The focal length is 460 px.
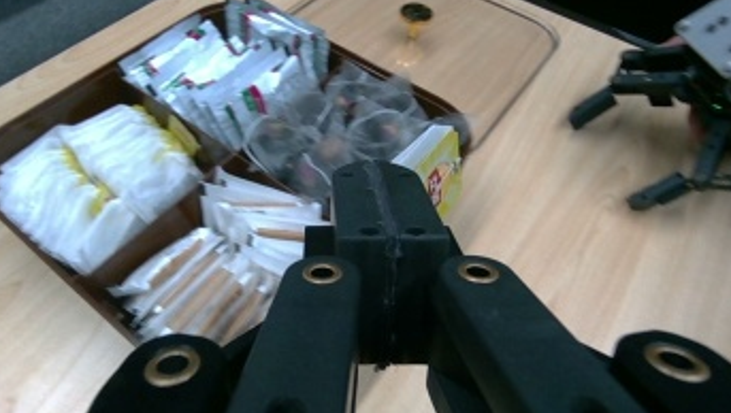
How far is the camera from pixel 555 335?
64 mm

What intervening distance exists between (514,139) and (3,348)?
1.334ft

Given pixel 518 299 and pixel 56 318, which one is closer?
pixel 518 299

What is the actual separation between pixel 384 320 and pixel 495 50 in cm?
44.8

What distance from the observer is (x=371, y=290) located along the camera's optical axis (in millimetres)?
88

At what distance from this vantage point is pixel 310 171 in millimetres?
291

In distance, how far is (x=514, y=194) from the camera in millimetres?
375

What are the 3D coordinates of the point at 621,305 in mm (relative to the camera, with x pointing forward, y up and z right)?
(328, -69, 176)

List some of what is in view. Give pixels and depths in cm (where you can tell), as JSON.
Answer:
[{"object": "brown tray", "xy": [3, 150], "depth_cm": 29.3}, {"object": "yellow-and-white packet", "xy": [435, 160]}, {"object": "packets", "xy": [239, 67], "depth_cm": 34.0}]

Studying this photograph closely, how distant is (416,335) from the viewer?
9.0cm

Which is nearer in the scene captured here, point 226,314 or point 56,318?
point 226,314

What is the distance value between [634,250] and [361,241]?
1.106 feet

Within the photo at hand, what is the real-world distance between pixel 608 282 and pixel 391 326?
0.302m

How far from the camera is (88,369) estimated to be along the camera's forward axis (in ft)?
0.881

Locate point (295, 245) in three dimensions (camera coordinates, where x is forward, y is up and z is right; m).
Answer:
(0.271, -0.023, -0.042)

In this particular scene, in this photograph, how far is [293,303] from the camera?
70 millimetres

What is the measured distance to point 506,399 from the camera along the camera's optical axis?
0.057 m

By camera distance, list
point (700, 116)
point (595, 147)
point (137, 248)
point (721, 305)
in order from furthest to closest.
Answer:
1. point (595, 147)
2. point (700, 116)
3. point (721, 305)
4. point (137, 248)
